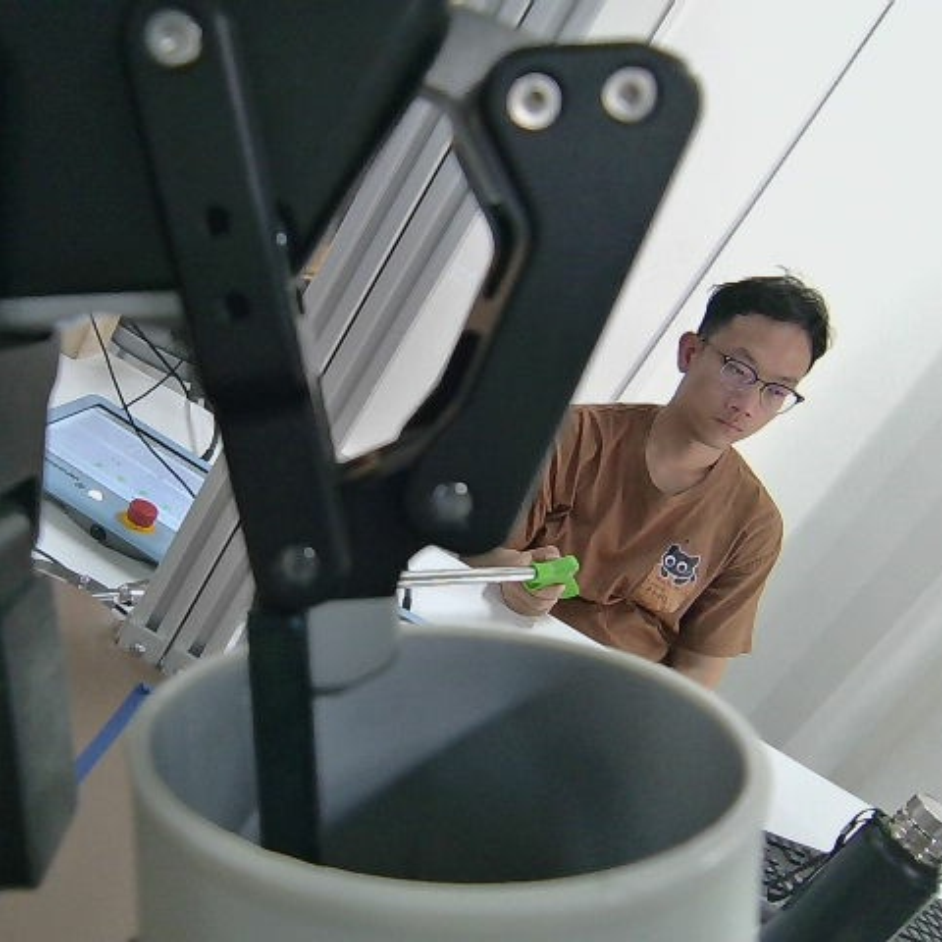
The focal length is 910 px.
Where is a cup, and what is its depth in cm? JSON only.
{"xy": [524, 785], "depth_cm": 15.4}
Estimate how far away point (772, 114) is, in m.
2.156
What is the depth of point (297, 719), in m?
0.113
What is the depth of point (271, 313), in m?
0.100
